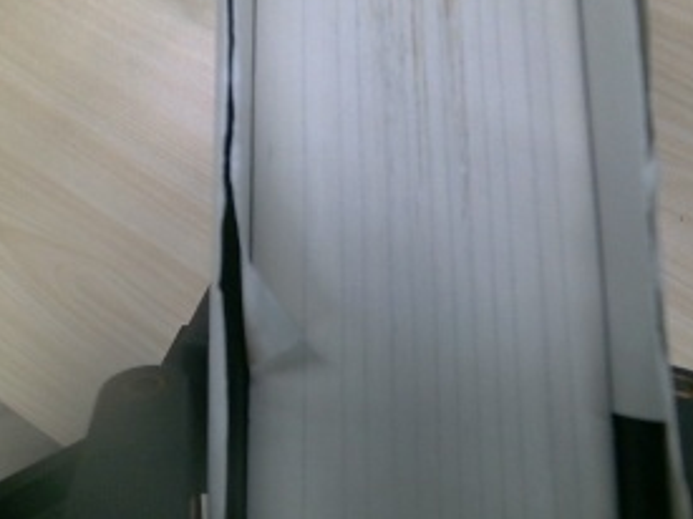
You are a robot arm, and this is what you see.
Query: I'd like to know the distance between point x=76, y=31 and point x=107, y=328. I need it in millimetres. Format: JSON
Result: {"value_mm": 158}
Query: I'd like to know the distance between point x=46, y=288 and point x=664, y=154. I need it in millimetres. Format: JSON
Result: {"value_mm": 309}
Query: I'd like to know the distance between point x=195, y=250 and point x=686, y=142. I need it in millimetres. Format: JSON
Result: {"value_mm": 241}
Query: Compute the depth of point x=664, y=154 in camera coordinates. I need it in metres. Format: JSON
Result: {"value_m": 0.262}
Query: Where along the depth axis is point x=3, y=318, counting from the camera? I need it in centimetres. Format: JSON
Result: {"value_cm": 27.2}
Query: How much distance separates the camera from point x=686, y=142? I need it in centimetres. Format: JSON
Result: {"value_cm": 26.2}
